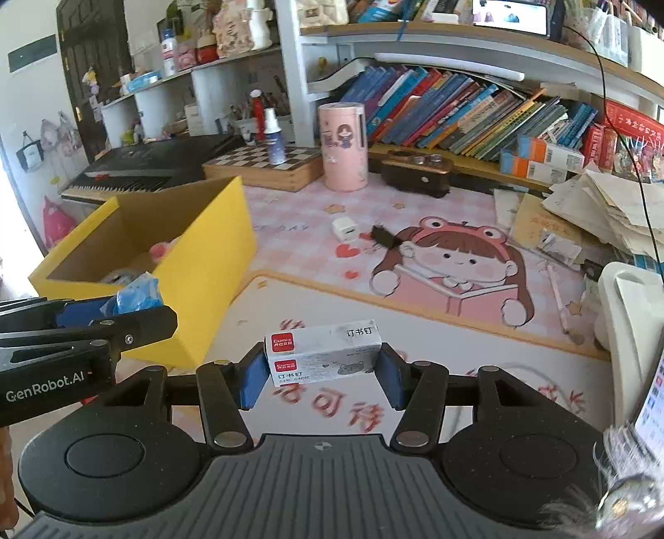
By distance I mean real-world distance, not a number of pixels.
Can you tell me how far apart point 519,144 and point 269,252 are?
50.8 centimetres

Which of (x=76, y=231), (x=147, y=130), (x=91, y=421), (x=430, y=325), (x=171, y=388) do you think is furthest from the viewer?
(x=147, y=130)

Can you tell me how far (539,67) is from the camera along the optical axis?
434mm

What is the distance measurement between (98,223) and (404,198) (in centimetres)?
51.1

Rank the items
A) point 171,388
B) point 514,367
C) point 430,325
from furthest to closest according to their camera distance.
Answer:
point 430,325, point 514,367, point 171,388

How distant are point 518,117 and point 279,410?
65.5 centimetres

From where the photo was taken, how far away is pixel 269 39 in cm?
56.1

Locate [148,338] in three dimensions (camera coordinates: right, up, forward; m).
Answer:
(-0.092, -0.033, 0.145)

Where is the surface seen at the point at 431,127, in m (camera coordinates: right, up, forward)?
(0.240, 0.322, 0.586)

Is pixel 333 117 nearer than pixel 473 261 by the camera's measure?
No

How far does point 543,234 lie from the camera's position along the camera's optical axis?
15.52 inches

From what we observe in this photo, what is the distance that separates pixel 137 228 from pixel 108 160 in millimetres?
931

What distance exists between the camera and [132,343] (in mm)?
134

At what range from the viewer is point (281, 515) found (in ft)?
0.123

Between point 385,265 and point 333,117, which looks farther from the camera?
point 333,117

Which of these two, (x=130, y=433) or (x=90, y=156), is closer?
(x=130, y=433)

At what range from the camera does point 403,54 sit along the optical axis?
48.4 cm

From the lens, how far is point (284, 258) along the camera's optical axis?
16.47 inches

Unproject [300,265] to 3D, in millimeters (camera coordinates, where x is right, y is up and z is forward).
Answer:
(-26, 13, 404)

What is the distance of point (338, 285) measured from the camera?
0.367 m

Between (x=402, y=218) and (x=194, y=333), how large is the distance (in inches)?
13.85

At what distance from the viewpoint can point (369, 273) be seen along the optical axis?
14.98 inches

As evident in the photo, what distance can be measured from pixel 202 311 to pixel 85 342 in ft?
0.654
